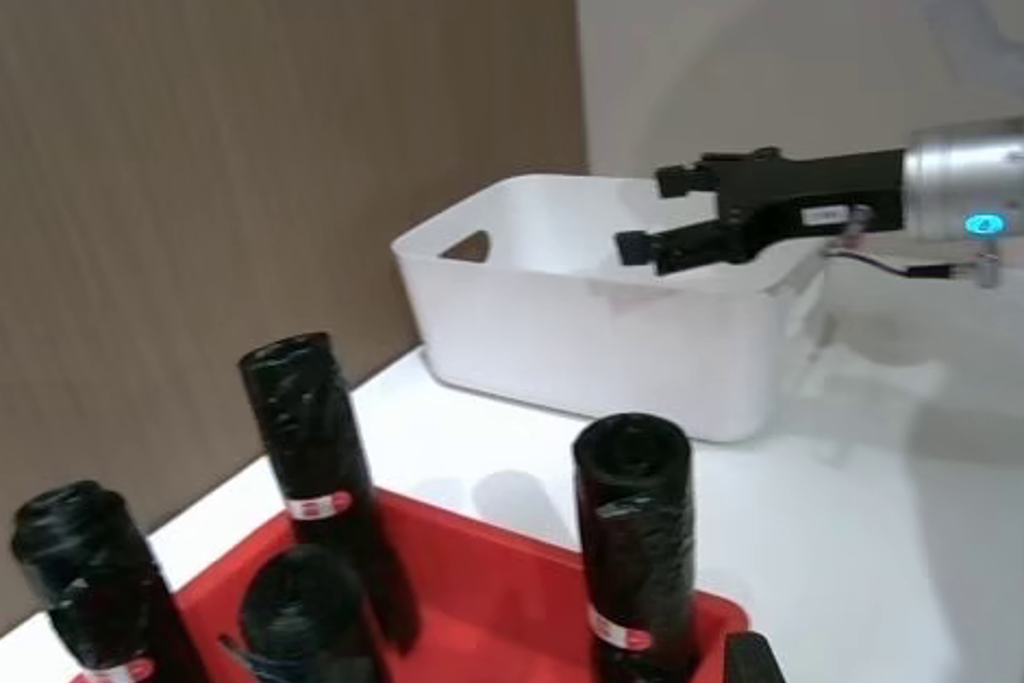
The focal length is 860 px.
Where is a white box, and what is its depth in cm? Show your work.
Pixel: (546, 323)
Edges: (391, 247), (799, 338)
Apparent size = √((799 - 391)² + (338 - 247)²) = 418 px
True size ≈ 29.7 cm
Depth = focal length × true size / apparent size = 860 × 29.7 / 418 = 61.1 cm
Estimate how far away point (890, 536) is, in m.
0.471
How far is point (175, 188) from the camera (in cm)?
53.6
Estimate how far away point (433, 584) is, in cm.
45.1
